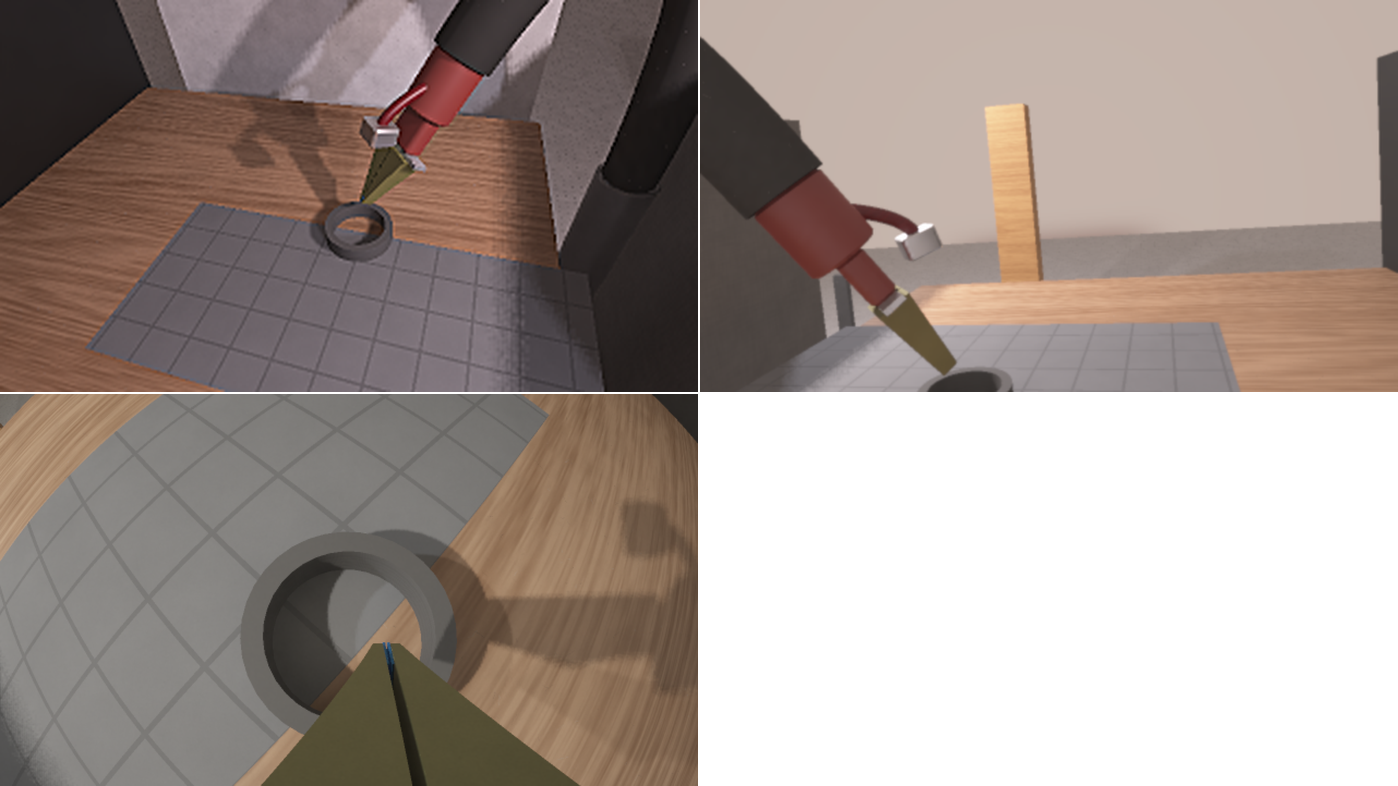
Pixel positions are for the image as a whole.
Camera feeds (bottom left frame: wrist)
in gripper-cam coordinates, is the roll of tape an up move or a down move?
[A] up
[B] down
A
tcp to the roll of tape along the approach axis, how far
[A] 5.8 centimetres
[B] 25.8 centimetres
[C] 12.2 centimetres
A
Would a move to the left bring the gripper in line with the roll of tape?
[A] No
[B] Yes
B
